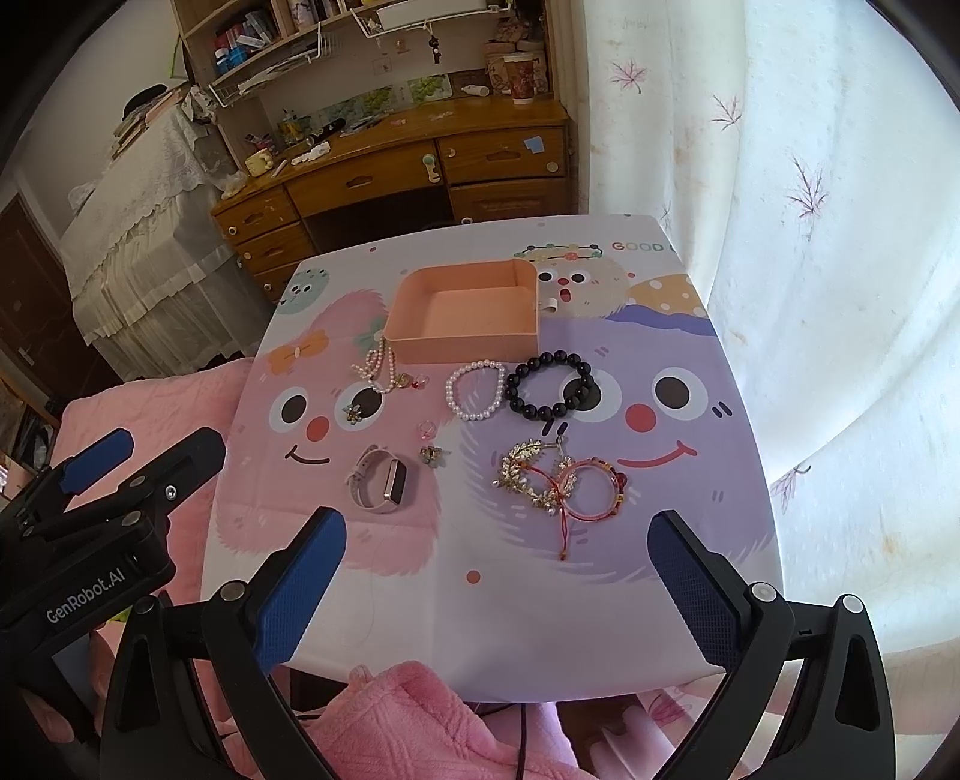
**Question:** Hey, the place where the pink tray seen at [462, 318] is: how would the tiny charm seen at [434, 455] have to move to get there, in the camera's left/right, up/down and forward/back?
**Answer:** Right: 2.1 cm; up: 16.6 cm; forward: 9.3 cm.

**Question:** is the pink tray seen at [462, 318] narrow enough for a gripper opening of 30 cm? Answer yes or no.
**Answer:** Yes.

